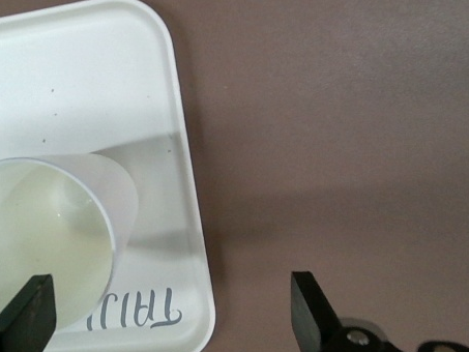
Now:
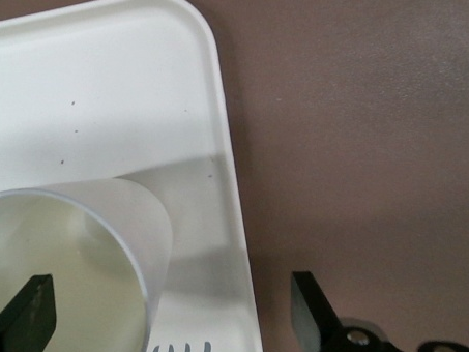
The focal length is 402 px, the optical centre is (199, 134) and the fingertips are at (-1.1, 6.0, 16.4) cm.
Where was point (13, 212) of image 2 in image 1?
[6, 180]
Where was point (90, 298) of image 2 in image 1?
[69, 252]
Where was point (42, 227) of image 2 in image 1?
[29, 194]
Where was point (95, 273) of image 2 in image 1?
[73, 233]
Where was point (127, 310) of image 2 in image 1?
[101, 260]
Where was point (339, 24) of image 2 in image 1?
[274, 24]
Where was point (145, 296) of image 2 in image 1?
[114, 251]
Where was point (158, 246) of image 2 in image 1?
[126, 210]
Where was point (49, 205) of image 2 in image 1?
[34, 176]
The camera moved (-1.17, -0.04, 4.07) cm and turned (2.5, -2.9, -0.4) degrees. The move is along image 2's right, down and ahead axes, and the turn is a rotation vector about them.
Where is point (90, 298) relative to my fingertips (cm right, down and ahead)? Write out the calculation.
Match in image 1: (69, 252)
Lens distortion: small
Without the rotation = (69, 252) rotated by (-2.5, 2.9, 0.4) degrees = (89, 269)
Disparity in y = 269 - 298 = -29 px
Pixels from centre = 269 - 134 = 135 px
Depth = (focal length * move down - pixels from centre * move ahead) / disparity = (402 * (-0.04) - 135 * 4.07) / (-29) = (-16.08 - 549.45) / (-29) = -565.53 / (-29) = 19.5 cm
Right of the camera = (x - centre x) * depth / focal length = (90 - 199) * 19.5 / 402 = -5.3 cm
Down from the camera = (y - centre y) * depth / focal length = (298 - 134) * 19.5 / 402 = 8.0 cm
Offset = (right, down, depth) - fingertips = (-5.3, 8.0, 19.5) - (-1.1, 6.0, 16.4) = (-4.2, 2.0, 3.1) cm
Would the fingertips close on that exact spot? no
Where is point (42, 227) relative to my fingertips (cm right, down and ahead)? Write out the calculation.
Match in image 1: (29, 194)
Lens distortion: small
Without the rotation = (29, 194) rotated by (-2.5, 2.9, 0.4) degrees = (51, 210)
Disparity in y = 210 - 227 = -17 px
Pixels from centre = 210 - 134 = 76 px
Depth = (focal length * move down - pixels from centre * move ahead) / disparity = (402 * (-0.04) - 76 * 4.07) / (-17) = (-16.08 - 309.32) / (-17) = -325.4 / (-17) = 19.1 cm
Right of the camera = (x - centre x) * depth / focal length = (42 - 199) * 19.1 / 402 = -7.5 cm
Down from the camera = (y - centre y) * depth / focal length = (227 - 134) * 19.1 / 402 = 4.4 cm
Offset = (right, down, depth) - fingertips = (-7.5, 4.4, 19.1) - (-1.1, 6.0, 16.4) = (-6.4, -1.6, 2.7) cm
Would the fingertips close on that exact spot? no
